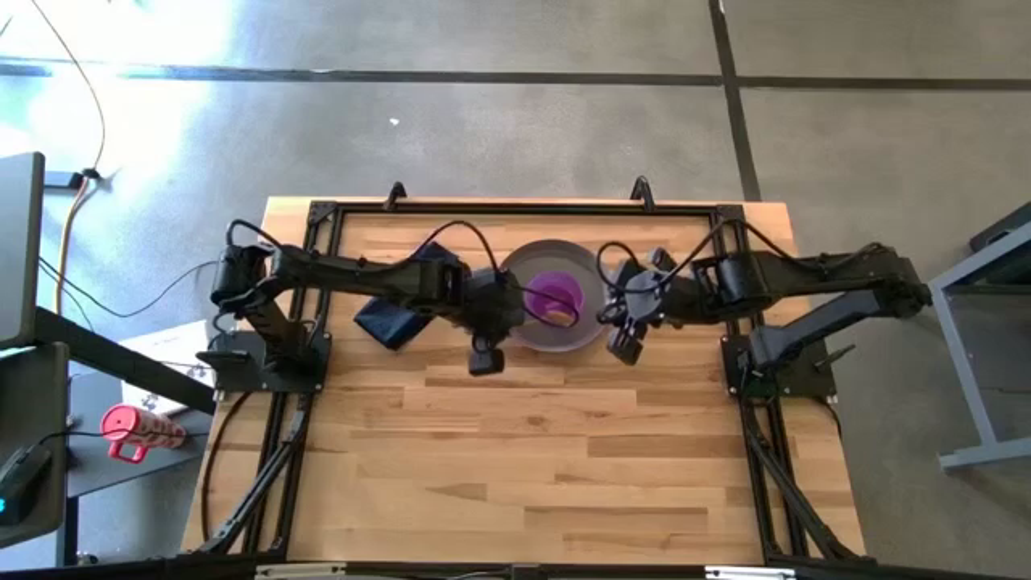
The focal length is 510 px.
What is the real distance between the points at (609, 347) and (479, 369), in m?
0.234
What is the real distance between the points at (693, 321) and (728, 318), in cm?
6.1
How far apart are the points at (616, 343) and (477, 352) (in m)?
0.246
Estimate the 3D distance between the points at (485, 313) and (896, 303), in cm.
56.6
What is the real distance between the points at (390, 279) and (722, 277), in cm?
43.7
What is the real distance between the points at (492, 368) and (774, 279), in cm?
43.5
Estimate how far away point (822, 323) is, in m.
0.799
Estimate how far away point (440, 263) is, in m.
0.754
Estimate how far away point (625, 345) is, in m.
0.722
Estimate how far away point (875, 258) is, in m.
0.634
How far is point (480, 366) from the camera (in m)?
0.841
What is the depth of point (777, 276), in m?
0.614
